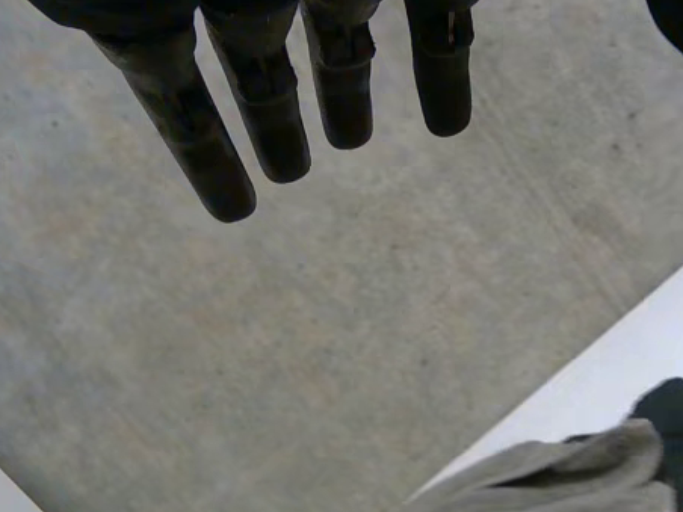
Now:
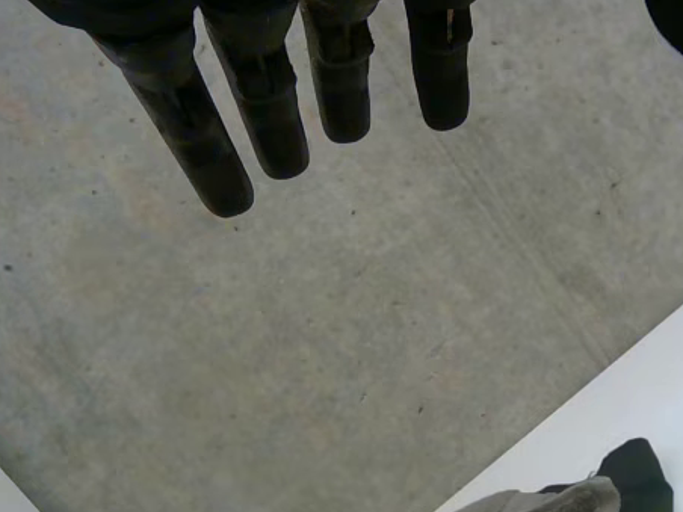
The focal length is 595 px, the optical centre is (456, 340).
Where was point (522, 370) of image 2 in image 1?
[533, 319]
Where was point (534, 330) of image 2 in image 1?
[546, 275]
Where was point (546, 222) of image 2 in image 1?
[558, 157]
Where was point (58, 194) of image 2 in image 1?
[14, 124]
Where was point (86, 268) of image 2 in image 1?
[50, 208]
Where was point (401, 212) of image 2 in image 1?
[399, 145]
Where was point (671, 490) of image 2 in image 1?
out of view
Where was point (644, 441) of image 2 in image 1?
out of view
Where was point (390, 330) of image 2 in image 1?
[390, 275]
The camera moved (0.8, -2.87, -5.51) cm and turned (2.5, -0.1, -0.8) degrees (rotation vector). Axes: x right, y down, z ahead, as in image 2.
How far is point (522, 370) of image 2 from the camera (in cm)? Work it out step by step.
In image 1: (533, 319)
Lens distortion: small
Without the rotation = (533, 319) rotated by (-2.5, 0.1, 0.8) degrees = (534, 346)
Shift in y = 346 - 370 = -24 px
Pixels from centre = 346 - 340 = 6 px
Depth = (focal length * move down - pixels from centre * move ahead) / shift = (595 * (-2.87) - 6 * (-5.51)) / (-24) = (-1707.65 - (-33.06)) / (-24) = -1674.59 / (-24) = 69.8 cm
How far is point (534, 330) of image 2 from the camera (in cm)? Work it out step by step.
In image 1: (546, 275)
Lens distortion: small
Without the rotation = (546, 275) rotated by (-2.5, 0.1, 0.8) degrees = (547, 302)
Shift in y = 302 - 330 = -28 px
Pixels from centre = 302 - 340 = -38 px
Depth = (focal length * move down - pixels from centre * move ahead) / shift = (595 * (-2.87) - (-38) * (-5.51)) / (-28) = (-1707.65 - 209.38) / (-28) = -1917.03 / (-28) = 68.5 cm
